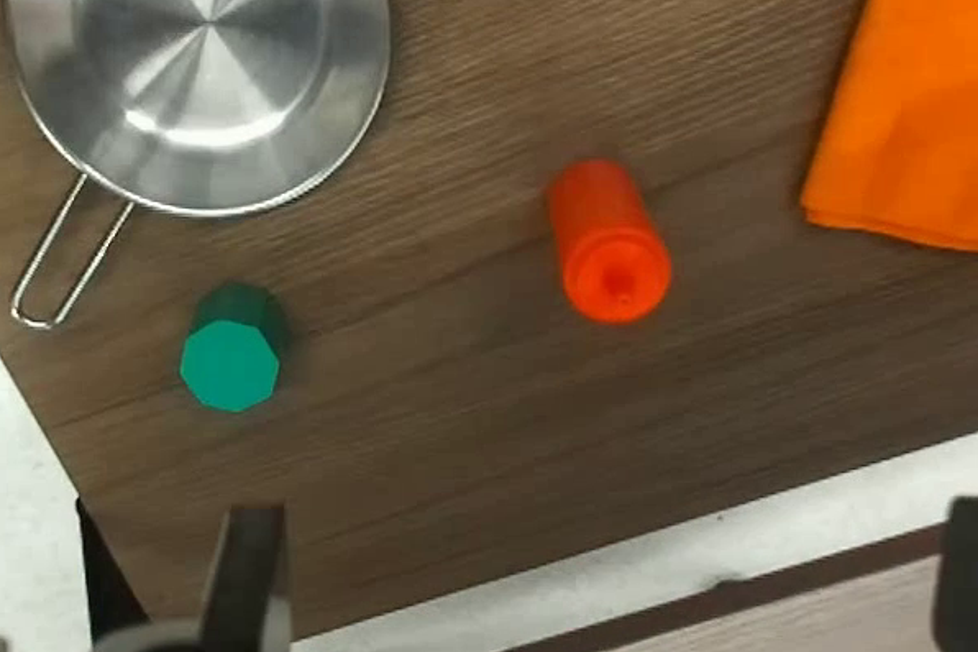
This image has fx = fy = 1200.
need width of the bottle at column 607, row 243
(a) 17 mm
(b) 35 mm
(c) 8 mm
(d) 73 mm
(b) 35 mm

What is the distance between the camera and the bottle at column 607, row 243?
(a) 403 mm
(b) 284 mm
(a) 403 mm

